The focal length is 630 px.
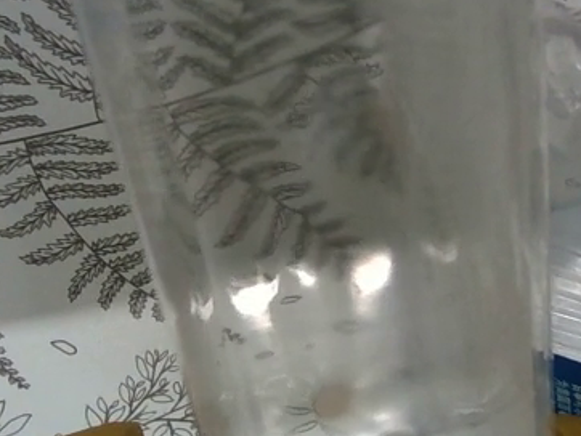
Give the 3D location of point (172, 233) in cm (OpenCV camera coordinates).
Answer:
(-2.2, 0.3, 12.1)

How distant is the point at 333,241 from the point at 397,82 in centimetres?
3.3

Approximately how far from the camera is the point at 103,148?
11.4cm

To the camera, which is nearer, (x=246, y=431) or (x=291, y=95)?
(x=291, y=95)

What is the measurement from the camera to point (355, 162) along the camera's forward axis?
0.398ft

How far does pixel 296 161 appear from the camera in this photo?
12.0 centimetres

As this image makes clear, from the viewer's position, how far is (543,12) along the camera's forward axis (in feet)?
0.379

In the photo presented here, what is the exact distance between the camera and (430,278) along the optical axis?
5.14 inches

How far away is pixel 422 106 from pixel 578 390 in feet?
0.191

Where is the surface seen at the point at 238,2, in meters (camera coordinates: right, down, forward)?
(-0.009, -0.037, 0.109)

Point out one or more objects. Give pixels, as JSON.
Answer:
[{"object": "clear bottle", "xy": [334, 151]}]

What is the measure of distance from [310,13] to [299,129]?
0.021 m

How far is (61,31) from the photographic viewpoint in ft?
0.350

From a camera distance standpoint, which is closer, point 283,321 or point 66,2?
point 66,2

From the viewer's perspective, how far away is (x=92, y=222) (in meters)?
0.118

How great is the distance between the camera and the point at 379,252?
0.420ft
